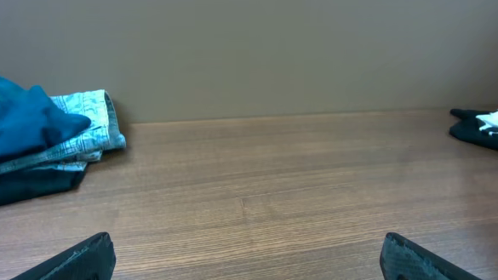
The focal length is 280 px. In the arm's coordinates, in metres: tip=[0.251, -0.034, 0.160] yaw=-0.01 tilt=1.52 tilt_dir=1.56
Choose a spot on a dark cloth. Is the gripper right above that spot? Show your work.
Dark cloth: pixel (20, 185)
Where the gripper would land: below the image
Gap right in the image ≈ -0.298 m
Gap up in the image ≈ 0.226 m
Image right, in the arm's axes = (cos(yaw), sin(yaw)) = (cos(-0.01), sin(-0.01)) = (1.000, -0.010)
Image up, in the arm's axes = (-sin(yaw), cos(yaw)) = (0.010, 1.000)
Move = gap right · image right + gap up · image up = -0.298 · (1.000, -0.010) + 0.226 · (0.010, 1.000) = (-0.296, 0.229) m
New position = tip + move = (0.251, -0.034) + (-0.296, 0.229) = (-0.045, 0.195) m
Distance to move = √((-0.296)² + 0.229²) = 0.374 m
Lined up (within 0.02 m)? 0.374 ≥ 0.02, so no
